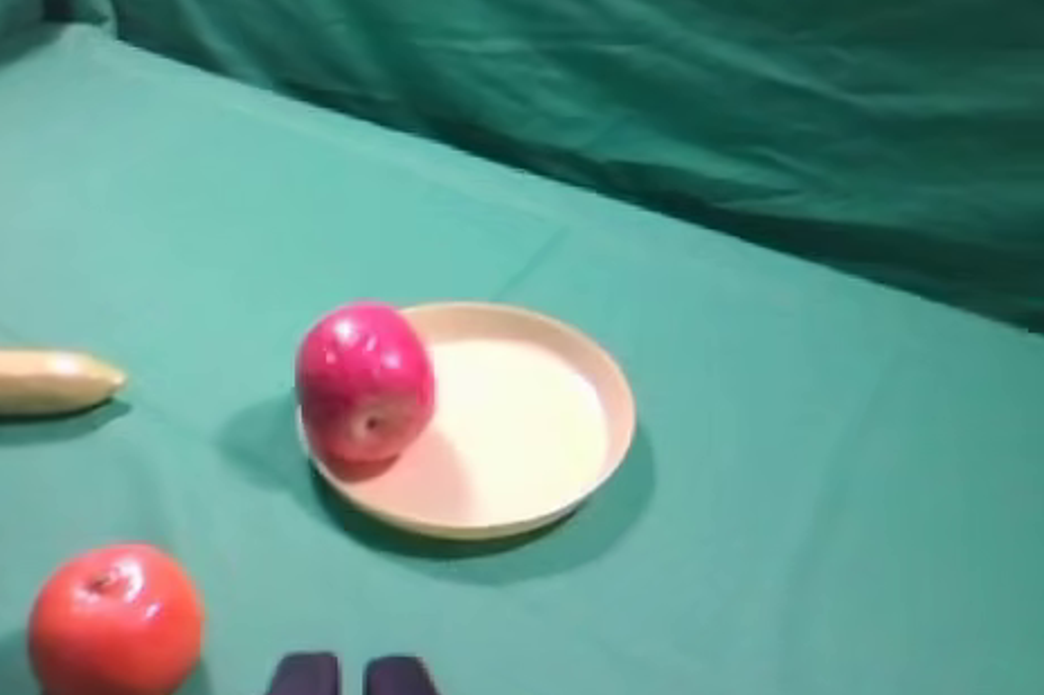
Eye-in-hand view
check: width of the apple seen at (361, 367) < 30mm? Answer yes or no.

no

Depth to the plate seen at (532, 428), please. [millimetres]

about 636mm

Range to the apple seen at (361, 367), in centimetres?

about 56.8cm

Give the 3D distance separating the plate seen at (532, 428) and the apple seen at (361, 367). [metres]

about 0.121m

